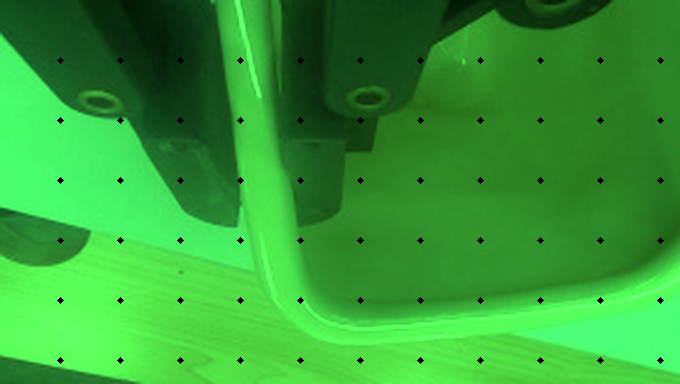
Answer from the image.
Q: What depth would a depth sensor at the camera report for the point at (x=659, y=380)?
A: 31.8 centimetres.
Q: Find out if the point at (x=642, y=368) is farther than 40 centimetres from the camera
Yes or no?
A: No.
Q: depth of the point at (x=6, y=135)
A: 17.9 centimetres.
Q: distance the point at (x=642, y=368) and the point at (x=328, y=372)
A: 17.6 centimetres.
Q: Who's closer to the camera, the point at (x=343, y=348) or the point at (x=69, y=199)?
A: The point at (x=69, y=199).
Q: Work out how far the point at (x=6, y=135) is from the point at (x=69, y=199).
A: 3.2 centimetres.
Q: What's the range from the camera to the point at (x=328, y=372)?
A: 28.6 centimetres.
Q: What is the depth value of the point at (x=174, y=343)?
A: 26.4 centimetres.
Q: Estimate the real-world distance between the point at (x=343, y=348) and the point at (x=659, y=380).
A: 18.6 centimetres.
